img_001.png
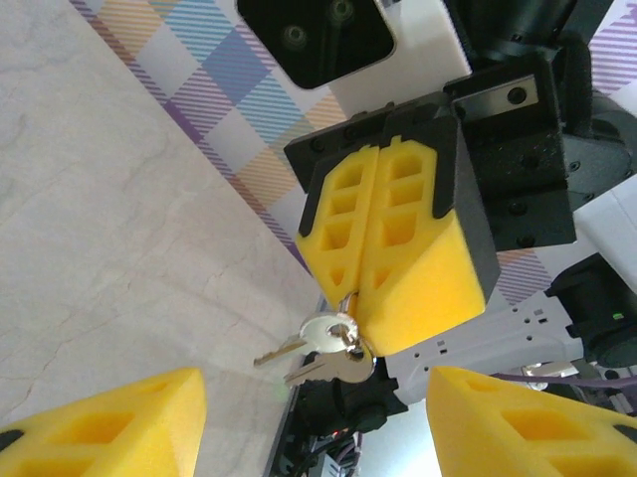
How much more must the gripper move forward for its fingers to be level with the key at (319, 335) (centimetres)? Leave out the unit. 1.2
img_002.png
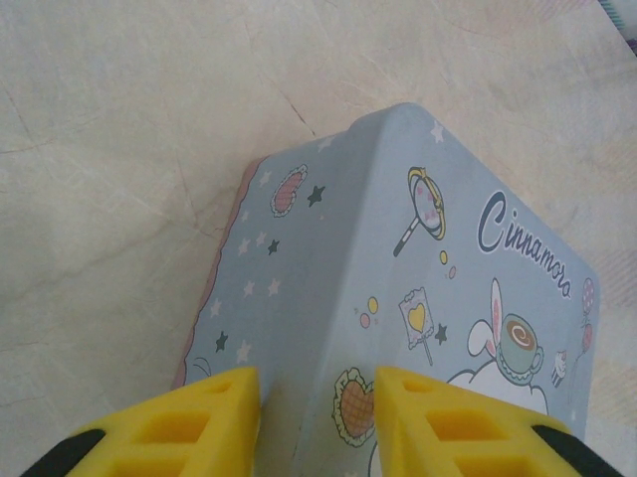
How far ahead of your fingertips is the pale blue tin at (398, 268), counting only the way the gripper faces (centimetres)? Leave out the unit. 1.9
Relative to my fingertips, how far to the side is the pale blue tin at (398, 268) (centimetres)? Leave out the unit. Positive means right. 2.1
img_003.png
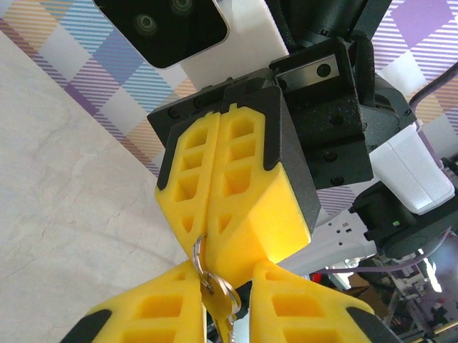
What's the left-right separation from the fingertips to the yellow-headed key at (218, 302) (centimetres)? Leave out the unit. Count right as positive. -0.3
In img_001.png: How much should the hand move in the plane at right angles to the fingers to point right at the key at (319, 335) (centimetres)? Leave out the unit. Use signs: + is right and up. (0.1, 0.5)
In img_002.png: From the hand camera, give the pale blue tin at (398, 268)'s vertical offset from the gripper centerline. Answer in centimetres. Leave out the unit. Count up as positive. 2.2
